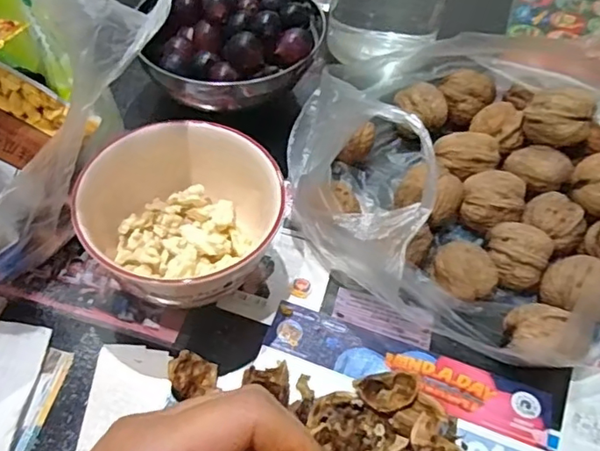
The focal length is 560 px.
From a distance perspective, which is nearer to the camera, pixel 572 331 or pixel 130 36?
pixel 130 36

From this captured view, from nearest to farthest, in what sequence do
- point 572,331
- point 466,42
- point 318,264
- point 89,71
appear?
point 89,71
point 572,331
point 318,264
point 466,42

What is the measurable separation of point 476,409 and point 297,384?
96 mm

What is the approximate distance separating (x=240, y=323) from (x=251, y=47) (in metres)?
0.183

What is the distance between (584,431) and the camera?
31.4 cm

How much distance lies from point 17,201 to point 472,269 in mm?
246

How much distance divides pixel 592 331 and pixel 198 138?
0.788 ft

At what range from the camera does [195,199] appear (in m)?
0.352

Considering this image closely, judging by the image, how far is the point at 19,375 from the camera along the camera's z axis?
0.950 ft

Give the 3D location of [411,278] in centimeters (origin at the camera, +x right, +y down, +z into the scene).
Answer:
(6.2, 3.1, 33.5)

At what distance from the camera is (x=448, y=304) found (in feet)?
1.094

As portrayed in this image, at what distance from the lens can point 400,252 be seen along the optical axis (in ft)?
0.974

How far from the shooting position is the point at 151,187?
1.152ft

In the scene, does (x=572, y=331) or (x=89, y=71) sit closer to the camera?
(x=89, y=71)

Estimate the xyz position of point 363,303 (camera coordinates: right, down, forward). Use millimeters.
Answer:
(37, 47, 346)

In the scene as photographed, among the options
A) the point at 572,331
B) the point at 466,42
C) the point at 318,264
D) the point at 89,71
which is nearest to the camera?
the point at 89,71

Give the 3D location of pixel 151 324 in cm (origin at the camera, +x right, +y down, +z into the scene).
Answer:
(-8.9, 5.9, 32.3)

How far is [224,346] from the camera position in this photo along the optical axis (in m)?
0.319

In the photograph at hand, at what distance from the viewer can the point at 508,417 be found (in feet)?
1.032

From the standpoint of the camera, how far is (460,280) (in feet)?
1.085

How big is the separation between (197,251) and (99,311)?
0.070 m

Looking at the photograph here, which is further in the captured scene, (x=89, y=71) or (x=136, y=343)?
(x=136, y=343)

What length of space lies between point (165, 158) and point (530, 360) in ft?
0.764
